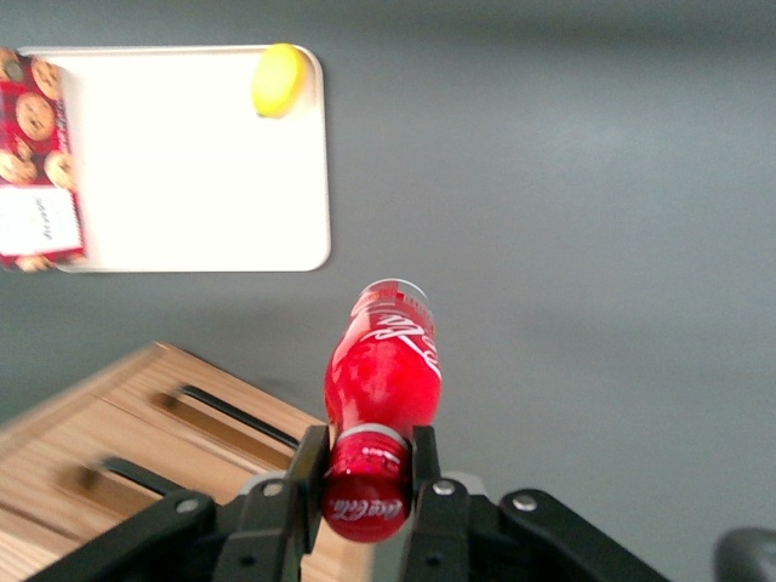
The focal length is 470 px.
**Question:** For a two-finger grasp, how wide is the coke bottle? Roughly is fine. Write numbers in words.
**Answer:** Forty millimetres.

